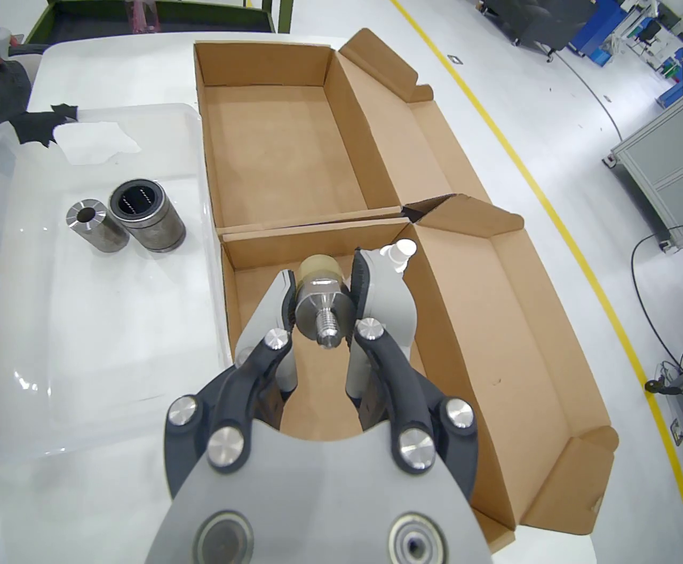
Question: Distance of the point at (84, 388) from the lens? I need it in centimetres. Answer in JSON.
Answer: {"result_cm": 23.6}

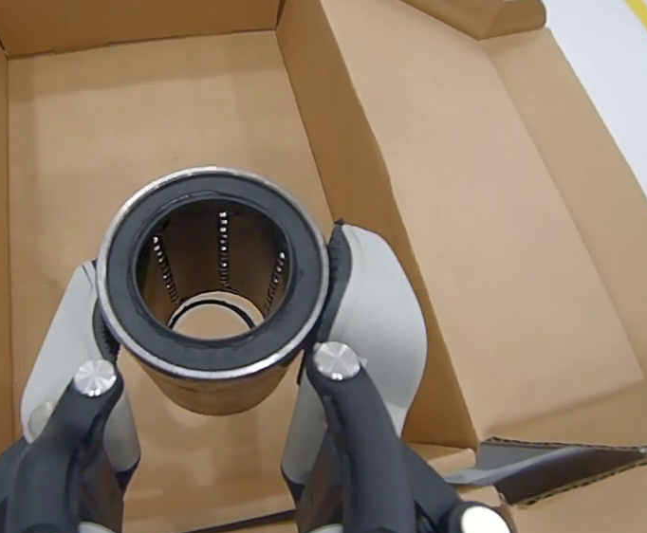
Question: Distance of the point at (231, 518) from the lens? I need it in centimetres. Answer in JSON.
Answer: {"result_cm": 17.0}

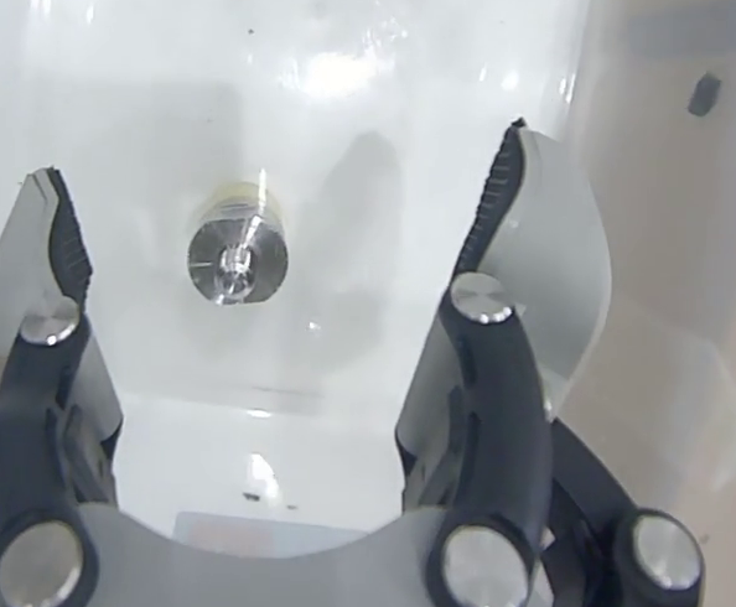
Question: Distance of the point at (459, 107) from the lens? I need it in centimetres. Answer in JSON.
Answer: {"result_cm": 18.5}

